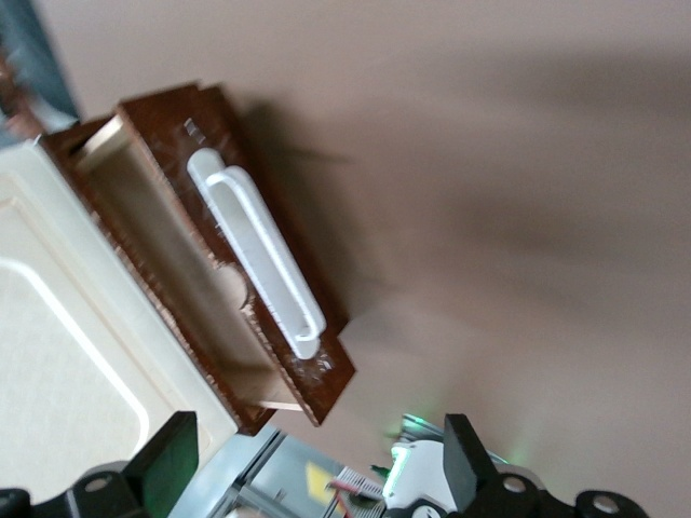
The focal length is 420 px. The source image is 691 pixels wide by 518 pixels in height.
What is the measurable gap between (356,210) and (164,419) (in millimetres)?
297

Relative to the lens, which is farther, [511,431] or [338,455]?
[338,455]

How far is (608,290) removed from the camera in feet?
1.290

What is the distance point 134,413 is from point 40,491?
0.269ft

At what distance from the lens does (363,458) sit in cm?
85.3

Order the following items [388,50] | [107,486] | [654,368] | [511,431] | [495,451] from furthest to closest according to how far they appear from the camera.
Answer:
[495,451]
[511,431]
[654,368]
[388,50]
[107,486]

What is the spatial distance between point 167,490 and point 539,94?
0.354m

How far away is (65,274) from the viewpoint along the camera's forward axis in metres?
0.358

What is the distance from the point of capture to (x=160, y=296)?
408mm

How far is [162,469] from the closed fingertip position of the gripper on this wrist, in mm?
61

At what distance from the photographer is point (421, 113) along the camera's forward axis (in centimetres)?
38.7

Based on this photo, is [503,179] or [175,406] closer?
[503,179]

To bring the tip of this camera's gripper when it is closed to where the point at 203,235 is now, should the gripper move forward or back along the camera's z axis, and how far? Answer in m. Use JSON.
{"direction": "forward", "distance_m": 0.184}

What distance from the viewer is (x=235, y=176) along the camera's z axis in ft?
1.135

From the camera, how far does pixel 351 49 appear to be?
15.16 inches

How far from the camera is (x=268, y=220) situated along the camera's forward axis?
14.27 inches

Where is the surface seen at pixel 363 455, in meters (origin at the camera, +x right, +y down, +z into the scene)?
(0.030, 0.388, 0.846)

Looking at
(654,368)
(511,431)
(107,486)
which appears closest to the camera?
(107,486)

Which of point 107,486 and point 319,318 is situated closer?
point 107,486

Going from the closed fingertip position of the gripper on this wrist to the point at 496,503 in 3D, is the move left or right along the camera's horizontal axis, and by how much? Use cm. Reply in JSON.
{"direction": "right", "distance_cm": 4.6}

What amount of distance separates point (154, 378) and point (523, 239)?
382 mm

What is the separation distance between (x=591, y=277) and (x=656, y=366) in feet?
0.382

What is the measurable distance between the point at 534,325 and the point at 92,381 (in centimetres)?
43.9

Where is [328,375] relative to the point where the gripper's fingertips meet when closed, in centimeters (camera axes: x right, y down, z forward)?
(-1.0, 7.0, 30.3)

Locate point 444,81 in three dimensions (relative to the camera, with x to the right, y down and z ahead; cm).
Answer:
(8.3, -15.9, 36.1)

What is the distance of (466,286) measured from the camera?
474mm

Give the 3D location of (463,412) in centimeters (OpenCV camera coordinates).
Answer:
(16.6, 21.4, 60.3)
